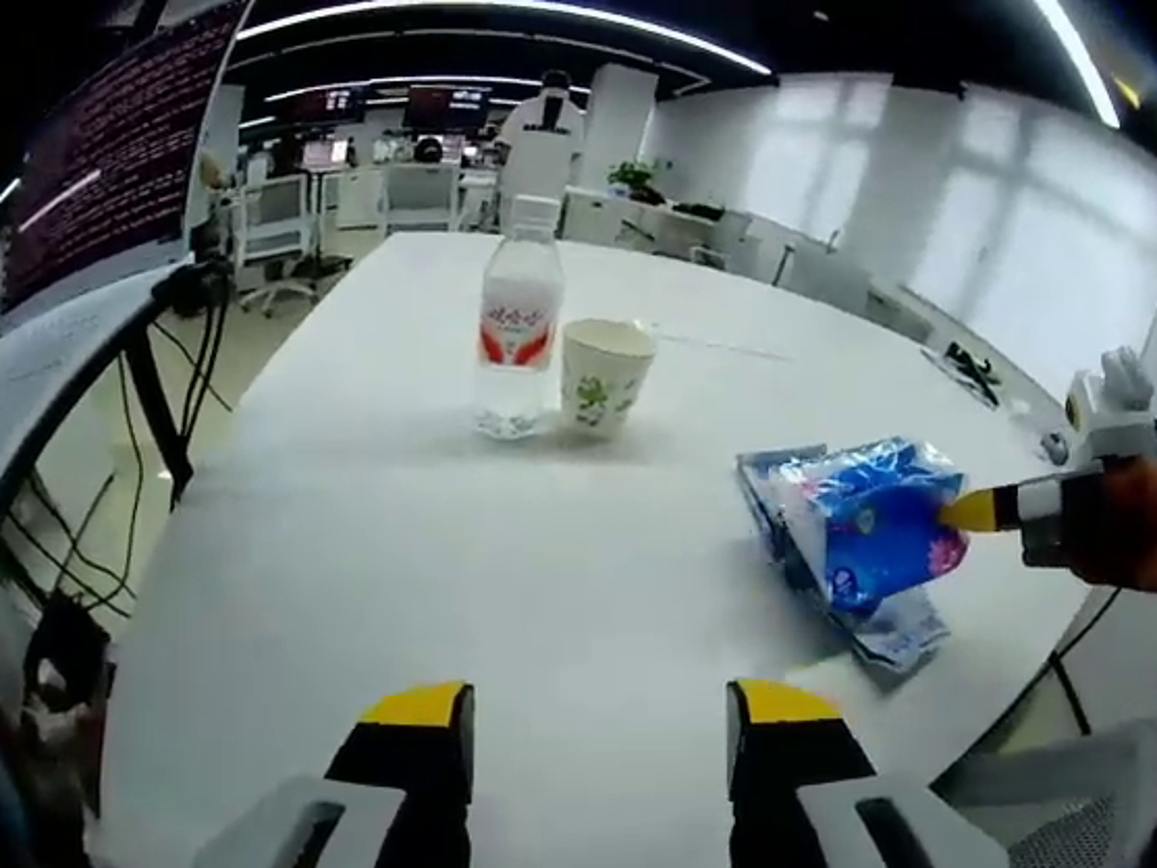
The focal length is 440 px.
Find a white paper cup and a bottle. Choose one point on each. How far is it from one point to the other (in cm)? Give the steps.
White paper cup: at (607, 351), depth ≈ 29.3 cm
Bottle: at (524, 277), depth ≈ 25.0 cm
Gap in the image plane ≈ 6.5 cm
Depth gap = 29.3 − 25.0 = 4.3 cm
Total distance = √(gap in the image plane² + depth gap²) = √(6.5² + 4.3²) = 7.8 cm
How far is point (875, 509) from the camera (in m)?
0.235
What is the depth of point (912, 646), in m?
0.228
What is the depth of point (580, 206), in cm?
259.3
